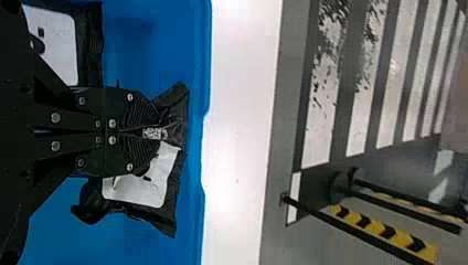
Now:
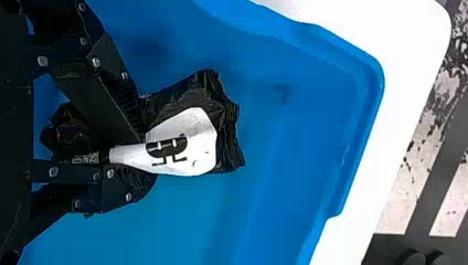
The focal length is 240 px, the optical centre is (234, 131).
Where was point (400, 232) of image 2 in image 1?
[325, 160]
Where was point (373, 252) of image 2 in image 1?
[309, 183]
